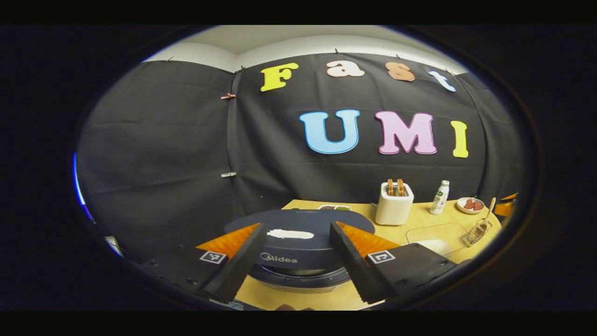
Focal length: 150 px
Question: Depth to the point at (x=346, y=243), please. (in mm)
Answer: 105 mm

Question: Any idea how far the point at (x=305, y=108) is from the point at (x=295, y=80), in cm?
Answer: 24.3 cm

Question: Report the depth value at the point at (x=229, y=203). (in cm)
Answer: 104.8 cm

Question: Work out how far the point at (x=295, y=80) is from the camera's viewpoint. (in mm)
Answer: 787 mm

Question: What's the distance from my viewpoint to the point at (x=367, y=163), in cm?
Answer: 75.4 cm

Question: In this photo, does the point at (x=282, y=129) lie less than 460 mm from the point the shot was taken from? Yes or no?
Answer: No

